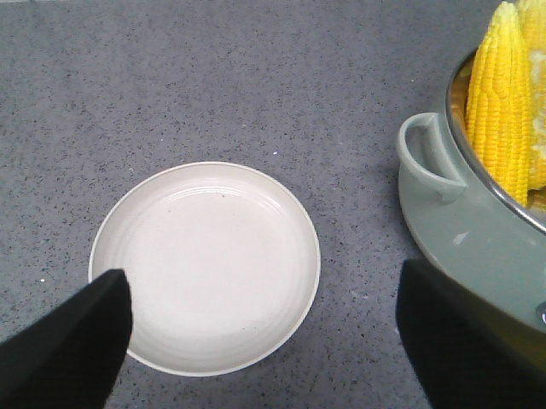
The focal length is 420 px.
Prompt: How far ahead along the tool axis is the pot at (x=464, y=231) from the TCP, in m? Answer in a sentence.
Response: Measured along the approach axis, the fingertips are short of the pot at (x=464, y=231) by 0.177 m.

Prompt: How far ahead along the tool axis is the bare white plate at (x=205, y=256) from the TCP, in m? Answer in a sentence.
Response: Measured along the approach axis, the fingertips are short of the bare white plate at (x=205, y=256) by 0.230 m.

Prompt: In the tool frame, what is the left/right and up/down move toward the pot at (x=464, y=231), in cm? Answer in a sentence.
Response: To center the pot at (x=464, y=231) on the tool axis, the gripper moves 15.1 cm right and 7.5 cm down.

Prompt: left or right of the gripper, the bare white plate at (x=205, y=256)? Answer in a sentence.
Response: To center on the bare white plate at (x=205, y=256), the arm must translate left.

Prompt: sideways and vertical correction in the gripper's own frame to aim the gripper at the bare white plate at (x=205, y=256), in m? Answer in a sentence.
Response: Aligning the claw with the bare white plate at (x=205, y=256) in the gripper frame takes 0.048 m left and 0.127 m down.

